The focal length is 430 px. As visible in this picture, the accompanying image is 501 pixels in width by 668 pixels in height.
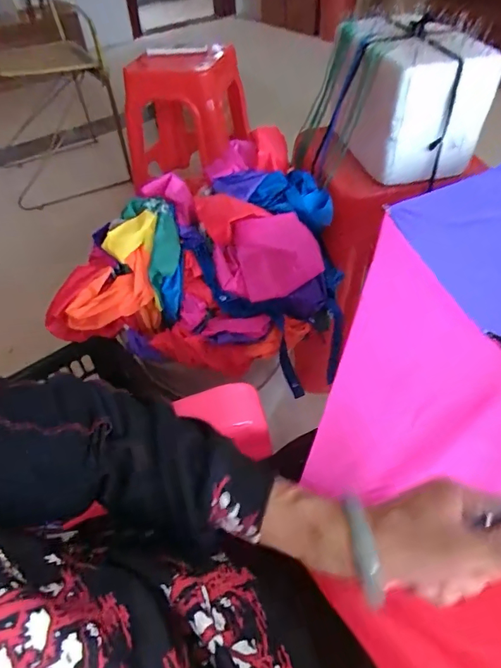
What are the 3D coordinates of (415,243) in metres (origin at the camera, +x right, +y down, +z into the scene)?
(0.194, -0.107, 0.512)

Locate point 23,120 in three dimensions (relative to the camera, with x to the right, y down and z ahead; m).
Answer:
(-1.029, -0.968, 1.906)

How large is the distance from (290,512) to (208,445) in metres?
0.080

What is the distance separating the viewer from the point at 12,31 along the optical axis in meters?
2.139

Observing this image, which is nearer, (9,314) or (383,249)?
(383,249)

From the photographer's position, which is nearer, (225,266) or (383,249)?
(383,249)

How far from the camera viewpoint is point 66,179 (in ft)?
5.126

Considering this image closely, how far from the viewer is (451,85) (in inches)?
24.12

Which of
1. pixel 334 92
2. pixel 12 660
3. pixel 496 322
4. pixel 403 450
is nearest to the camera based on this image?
pixel 12 660

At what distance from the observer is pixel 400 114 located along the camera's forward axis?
630 millimetres

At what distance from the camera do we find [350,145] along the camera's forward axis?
0.695 metres

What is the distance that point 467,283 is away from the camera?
535 millimetres

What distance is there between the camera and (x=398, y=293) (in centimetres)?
47.9

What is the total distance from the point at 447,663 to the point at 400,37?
0.748 metres

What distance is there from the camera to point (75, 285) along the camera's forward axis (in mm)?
738

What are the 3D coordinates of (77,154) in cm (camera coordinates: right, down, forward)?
(-71.6, -74.5, 174.9)

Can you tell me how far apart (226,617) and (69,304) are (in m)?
0.579

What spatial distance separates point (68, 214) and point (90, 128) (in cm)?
46.9

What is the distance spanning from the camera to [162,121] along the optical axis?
1.464 metres

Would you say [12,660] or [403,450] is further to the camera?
[403,450]

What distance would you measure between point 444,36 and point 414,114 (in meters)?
0.120

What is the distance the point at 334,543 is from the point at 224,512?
7.9cm

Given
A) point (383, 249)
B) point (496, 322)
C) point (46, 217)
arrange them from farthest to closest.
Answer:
point (46, 217), point (496, 322), point (383, 249)
